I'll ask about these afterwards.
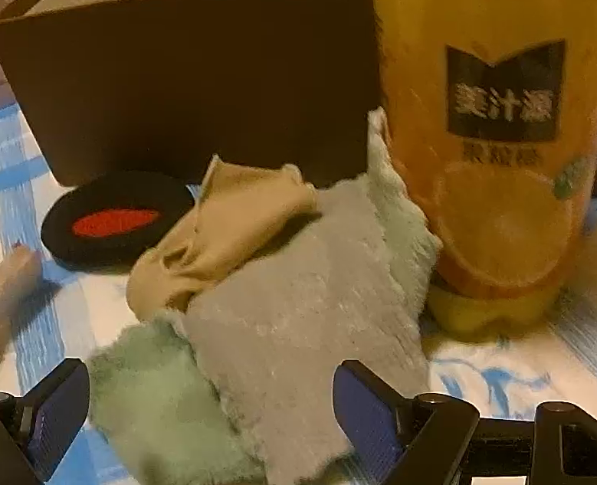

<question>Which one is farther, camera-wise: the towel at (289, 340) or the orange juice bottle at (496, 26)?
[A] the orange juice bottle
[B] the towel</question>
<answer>[B]</answer>
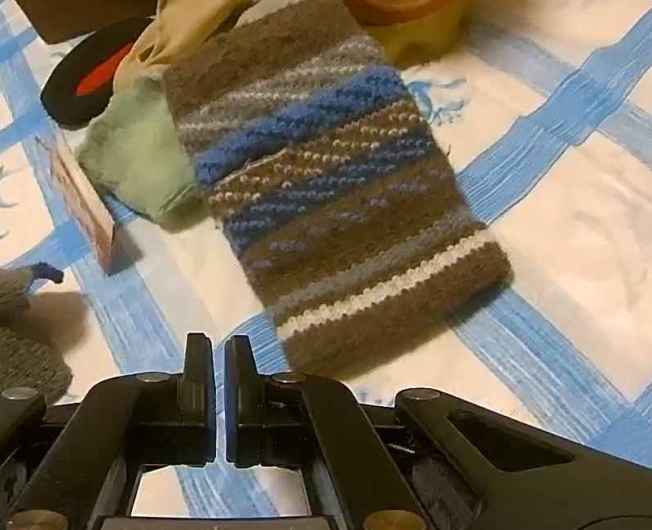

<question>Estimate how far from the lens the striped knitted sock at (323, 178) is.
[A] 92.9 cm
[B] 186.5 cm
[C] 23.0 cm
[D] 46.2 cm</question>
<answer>[C]</answer>
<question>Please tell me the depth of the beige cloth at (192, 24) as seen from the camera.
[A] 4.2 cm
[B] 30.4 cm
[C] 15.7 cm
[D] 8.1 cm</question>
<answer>[B]</answer>
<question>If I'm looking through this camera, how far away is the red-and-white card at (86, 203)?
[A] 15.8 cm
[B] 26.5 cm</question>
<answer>[B]</answer>
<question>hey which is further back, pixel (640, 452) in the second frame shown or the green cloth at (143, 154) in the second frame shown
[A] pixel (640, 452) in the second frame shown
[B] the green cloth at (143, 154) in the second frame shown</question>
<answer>[B]</answer>
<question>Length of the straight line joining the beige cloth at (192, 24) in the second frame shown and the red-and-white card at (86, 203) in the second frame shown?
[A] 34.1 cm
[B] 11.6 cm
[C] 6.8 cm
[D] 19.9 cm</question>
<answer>[B]</answer>
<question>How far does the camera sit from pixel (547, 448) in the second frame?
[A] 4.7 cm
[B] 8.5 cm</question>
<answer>[B]</answer>
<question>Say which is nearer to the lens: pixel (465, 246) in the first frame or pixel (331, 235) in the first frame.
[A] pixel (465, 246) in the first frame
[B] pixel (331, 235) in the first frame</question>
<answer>[A]</answer>
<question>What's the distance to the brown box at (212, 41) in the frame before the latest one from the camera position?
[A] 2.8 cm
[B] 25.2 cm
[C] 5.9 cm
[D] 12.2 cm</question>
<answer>[B]</answer>
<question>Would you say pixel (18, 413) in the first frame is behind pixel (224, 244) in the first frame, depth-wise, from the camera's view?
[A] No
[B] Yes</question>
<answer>[A]</answer>
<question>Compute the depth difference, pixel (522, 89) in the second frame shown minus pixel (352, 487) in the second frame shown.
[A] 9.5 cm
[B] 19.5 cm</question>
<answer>[B]</answer>
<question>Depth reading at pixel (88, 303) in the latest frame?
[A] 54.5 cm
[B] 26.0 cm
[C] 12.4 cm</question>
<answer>[B]</answer>
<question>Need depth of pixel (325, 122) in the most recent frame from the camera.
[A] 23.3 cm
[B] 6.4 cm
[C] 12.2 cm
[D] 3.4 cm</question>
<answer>[A]</answer>
